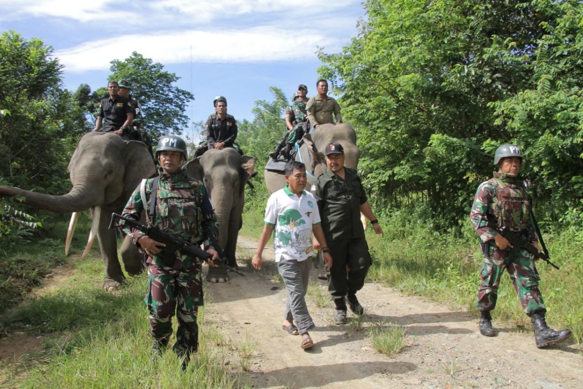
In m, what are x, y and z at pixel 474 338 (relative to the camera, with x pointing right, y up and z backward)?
(2.01, -1.57, -5.27)

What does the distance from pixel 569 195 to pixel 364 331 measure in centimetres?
529

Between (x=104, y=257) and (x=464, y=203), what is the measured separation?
746 cm

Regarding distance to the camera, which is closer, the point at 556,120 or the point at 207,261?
the point at 207,261

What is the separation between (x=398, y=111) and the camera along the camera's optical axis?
11.5 m

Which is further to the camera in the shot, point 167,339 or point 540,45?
point 540,45

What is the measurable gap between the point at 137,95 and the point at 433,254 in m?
24.5

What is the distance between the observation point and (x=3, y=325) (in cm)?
613

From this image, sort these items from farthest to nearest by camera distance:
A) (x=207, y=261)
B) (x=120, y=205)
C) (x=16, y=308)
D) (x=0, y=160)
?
(x=0, y=160), (x=120, y=205), (x=16, y=308), (x=207, y=261)

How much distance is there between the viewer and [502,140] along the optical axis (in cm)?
952

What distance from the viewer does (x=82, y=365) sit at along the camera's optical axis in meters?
4.07

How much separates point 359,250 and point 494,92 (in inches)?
230

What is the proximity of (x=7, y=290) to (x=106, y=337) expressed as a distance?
3620mm

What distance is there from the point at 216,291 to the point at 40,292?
331 centimetres

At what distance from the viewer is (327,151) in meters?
5.79

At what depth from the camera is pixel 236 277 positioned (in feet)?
29.4

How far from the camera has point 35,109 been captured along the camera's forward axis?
15773mm

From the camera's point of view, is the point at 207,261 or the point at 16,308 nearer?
the point at 207,261

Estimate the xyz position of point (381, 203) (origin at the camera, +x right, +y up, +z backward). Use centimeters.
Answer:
(257, -24, -1385)

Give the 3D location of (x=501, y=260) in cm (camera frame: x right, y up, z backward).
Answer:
(227, -72, -522)

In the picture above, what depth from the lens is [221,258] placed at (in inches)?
173

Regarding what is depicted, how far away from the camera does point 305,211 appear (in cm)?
525

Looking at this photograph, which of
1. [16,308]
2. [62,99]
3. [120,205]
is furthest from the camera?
[62,99]
